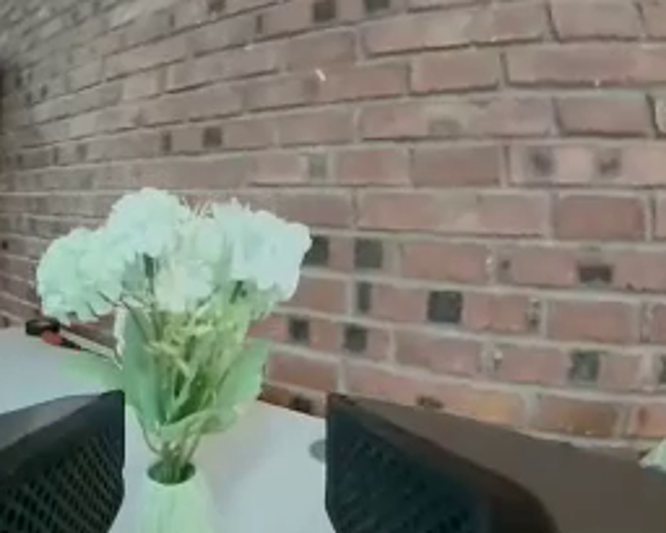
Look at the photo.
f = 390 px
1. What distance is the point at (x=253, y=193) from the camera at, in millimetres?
572 millimetres.
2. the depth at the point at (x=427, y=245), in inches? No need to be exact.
20 inches.
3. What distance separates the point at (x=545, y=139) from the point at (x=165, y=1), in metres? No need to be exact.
0.67 metres.
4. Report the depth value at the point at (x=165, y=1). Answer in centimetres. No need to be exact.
59 centimetres.
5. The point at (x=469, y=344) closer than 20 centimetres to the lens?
No.
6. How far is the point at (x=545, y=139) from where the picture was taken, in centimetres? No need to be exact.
44 centimetres.
